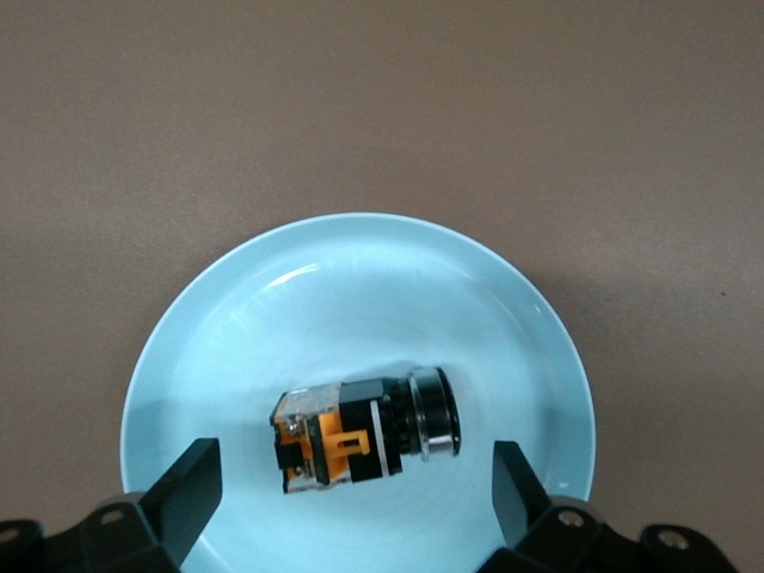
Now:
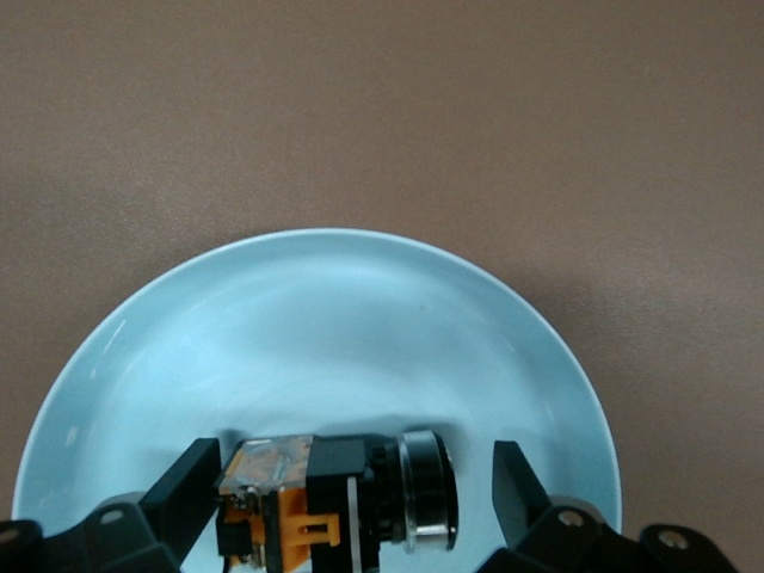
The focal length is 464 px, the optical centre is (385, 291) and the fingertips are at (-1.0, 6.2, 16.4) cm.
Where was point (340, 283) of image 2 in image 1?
[351, 258]
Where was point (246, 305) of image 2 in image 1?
[277, 284]
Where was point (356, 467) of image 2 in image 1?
[376, 394]
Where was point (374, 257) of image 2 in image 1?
[375, 234]
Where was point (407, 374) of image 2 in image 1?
[412, 326]
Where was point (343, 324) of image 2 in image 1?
[357, 291]
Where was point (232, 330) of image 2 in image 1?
[268, 305]
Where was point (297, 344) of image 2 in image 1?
[322, 311]
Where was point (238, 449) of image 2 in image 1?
[283, 397]
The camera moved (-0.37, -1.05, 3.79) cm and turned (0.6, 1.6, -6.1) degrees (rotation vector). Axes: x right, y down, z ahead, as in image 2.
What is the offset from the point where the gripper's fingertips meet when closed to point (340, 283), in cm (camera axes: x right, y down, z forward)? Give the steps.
In image 1: (351, 258)
Lens distortion: small
Corrected for the turn = (351, 258) rotated by (-0.6, -1.6, 6.1) degrees = (341, 259)
Parallax in y = 259 - 283 = -24 px
Pixels from centre = 259 - 291 = -32 px
Depth = (focal length * move down - pixels from centre * move ahead) / parallax = (464 * (-1.05) - (-32) * 3.79) / (-24) = (-487.2 - (-121.28)) / (-24) = -365.92 / (-24) = 15.2 cm
Right of the camera = (x - centre x) * depth / focal length = (340 - 385) * 15.2 / 464 = -1.5 cm
Down from the camera = (y - centre y) * depth / focal length = (283 - 291) * 15.2 / 464 = -0.3 cm
From the fingertips = (right, down, depth) - fingertips = (-1.5, -0.3, 15.2) - (-1.0, 6.2, 16.4) = (-0.5, -6.5, -1.2) cm
If I closed now, would that point be between the fingertips? no
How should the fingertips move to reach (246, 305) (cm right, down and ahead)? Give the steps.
In image 1: (277, 284)
Lens distortion: small
Corrected for the turn = (277, 284) rotated by (-0.6, -1.6, 6.1) degrees = (264, 277)
Parallax in y = 277 - 305 = -28 px
Pixels from centre = 277 - 291 = -14 px
Depth = (focal length * move down - pixels from centre * move ahead) / parallax = (464 * (-1.05) - (-14) * 3.79) / (-28) = (-487.2 - (-53.06)) / (-28) = -434.14 / (-28) = 15.5 cm
Right of the camera = (x - centre x) * depth / focal length = (246 - 385) * 15.5 / 464 = -4.6 cm
Down from the camera = (y - centre y) * depth / focal length = (305 - 291) * 15.5 / 464 = 0.5 cm
From the fingertips = (right, down, depth) - fingertips = (-4.6, 0.5, 15.5) - (-1.0, 6.2, 16.4) = (-3.6, -5.7, -0.9) cm
If I closed now, would that point be between the fingertips? no
